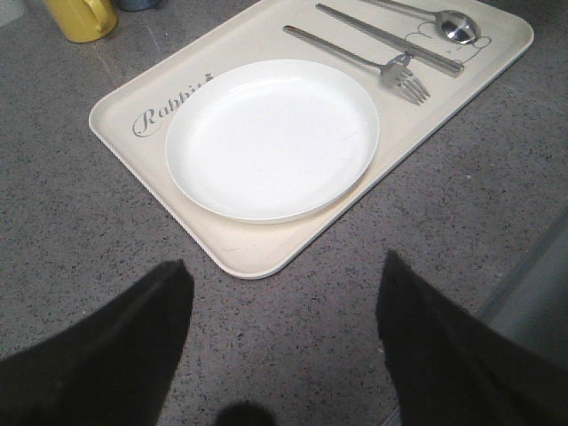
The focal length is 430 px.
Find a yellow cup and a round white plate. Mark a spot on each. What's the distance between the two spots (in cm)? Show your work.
Yellow cup: at (85, 21), depth: about 50.2 cm
Round white plate: at (277, 137), depth: about 38.8 cm
Difference across the image: about 26.5 cm
Depth difference = 50.2 - 38.8 = 11.4 cm
Distance = sqrt(difference across the image^2 + depth difference^2) = sqrt(26.5^2 + 11.4^2) = 28.8 cm
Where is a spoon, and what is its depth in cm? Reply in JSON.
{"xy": [456, 26], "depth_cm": 44.3}
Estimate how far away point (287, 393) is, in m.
0.270
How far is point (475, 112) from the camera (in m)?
0.382
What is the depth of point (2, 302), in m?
0.333
